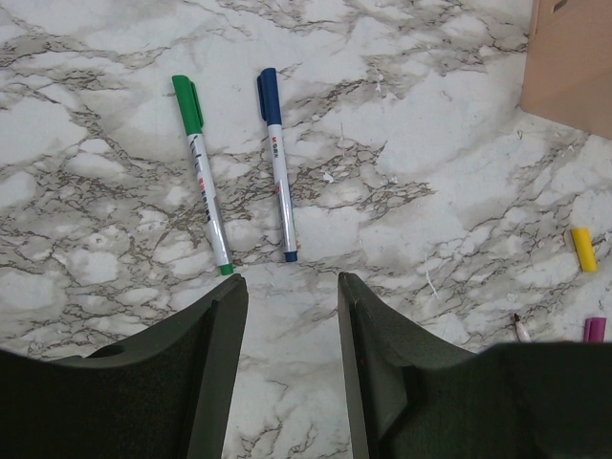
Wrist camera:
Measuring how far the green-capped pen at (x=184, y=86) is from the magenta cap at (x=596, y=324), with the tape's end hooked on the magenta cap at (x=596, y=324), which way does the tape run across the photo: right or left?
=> Left.
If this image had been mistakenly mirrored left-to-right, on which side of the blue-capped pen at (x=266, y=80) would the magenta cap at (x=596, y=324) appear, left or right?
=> Left.
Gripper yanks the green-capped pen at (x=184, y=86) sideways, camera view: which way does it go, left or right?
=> Right.
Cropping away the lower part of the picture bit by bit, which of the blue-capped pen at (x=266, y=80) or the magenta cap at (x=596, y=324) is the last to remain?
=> The blue-capped pen.
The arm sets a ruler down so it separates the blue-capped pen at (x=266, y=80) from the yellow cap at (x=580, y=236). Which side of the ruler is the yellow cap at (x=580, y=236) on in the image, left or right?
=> Right.
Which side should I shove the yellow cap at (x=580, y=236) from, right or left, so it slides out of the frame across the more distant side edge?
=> Right.
